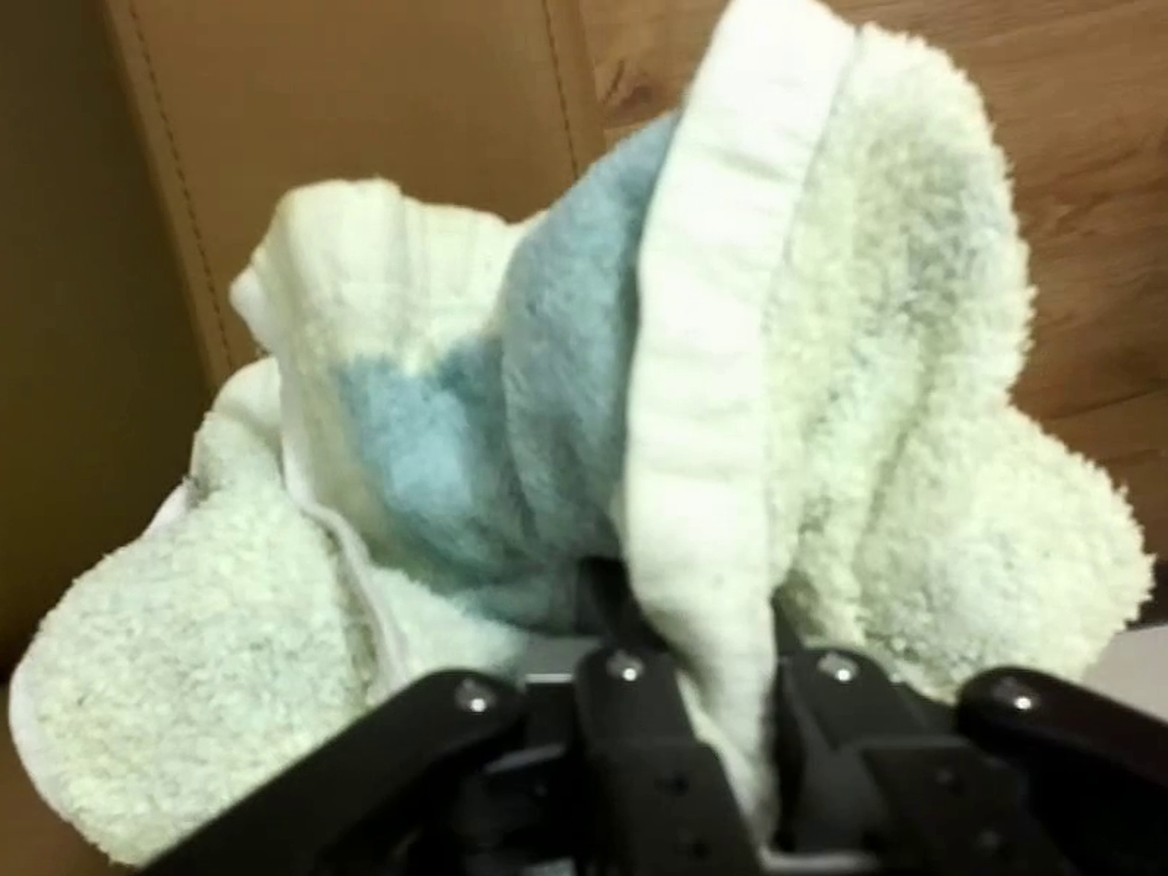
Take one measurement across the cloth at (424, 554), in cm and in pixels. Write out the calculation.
Real size ≈ 15.6 cm
Endpoints: (16, 732), (1029, 293)
Size in pixels = √((1029 - 16)² + (732 - 293)²) = 1104 px
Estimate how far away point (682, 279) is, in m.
0.13
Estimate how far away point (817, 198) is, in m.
0.14
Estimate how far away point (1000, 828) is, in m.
0.09
